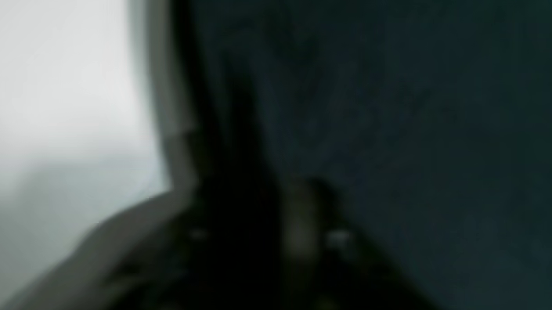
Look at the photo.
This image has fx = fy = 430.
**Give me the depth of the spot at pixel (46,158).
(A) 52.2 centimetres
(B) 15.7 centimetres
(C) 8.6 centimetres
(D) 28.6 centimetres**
(C)

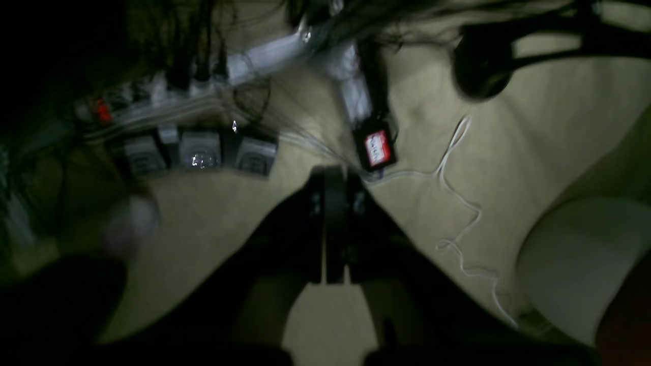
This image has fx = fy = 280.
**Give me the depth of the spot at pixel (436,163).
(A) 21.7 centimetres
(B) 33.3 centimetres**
(A)

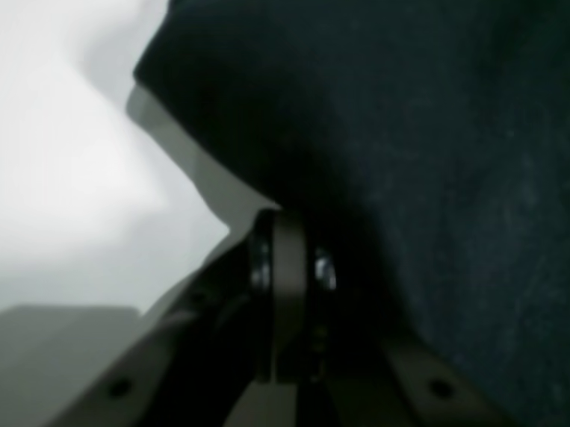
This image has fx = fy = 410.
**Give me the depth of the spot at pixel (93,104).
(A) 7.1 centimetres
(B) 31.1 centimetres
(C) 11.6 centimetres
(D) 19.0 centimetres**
(C)

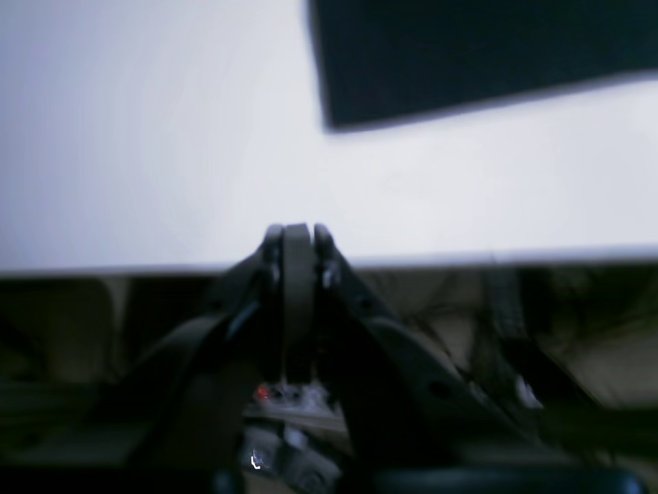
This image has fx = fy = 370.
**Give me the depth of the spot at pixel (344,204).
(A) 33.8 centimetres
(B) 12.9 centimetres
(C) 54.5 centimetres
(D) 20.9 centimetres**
(D)

